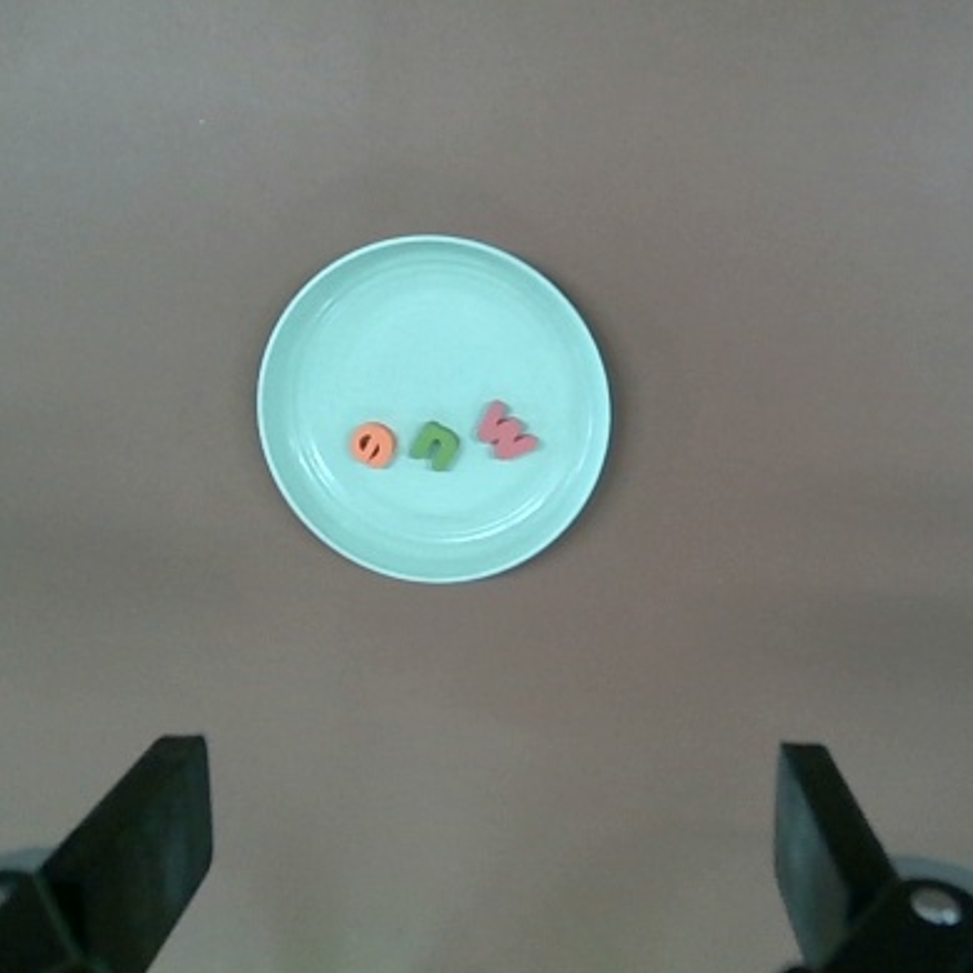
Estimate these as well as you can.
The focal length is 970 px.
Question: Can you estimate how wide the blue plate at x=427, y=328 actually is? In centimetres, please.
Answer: about 19.8 cm

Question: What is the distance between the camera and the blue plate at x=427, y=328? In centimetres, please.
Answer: about 55.3 cm

